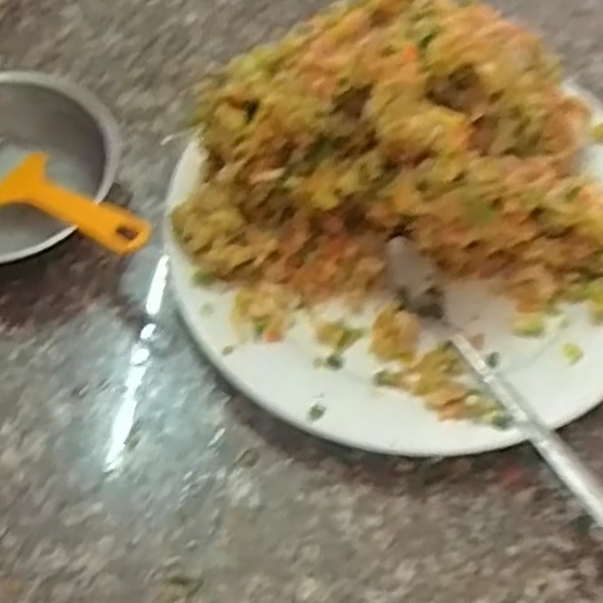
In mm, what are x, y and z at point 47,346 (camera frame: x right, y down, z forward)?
(-131, 23, 428)

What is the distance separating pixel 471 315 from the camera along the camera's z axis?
1.385 feet

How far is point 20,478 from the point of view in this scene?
1.284 feet

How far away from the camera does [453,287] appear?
428mm

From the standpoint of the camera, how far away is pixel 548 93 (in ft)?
1.46

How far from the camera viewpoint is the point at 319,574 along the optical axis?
368mm

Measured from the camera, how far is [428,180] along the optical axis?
36.8 cm

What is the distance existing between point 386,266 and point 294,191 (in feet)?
0.20

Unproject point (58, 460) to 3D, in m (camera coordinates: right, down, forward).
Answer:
(-0.117, 0.077, 0.396)

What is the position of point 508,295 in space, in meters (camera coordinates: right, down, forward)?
(0.103, -0.002, 0.433)

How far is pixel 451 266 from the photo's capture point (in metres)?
0.42

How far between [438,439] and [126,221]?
0.18 m

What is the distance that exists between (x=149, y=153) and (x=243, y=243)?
0.11 m

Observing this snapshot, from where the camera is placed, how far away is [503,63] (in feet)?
1.24

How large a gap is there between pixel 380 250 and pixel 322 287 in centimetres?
3.4

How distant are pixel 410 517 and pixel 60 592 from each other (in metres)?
0.16

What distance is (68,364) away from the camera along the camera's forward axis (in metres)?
0.42
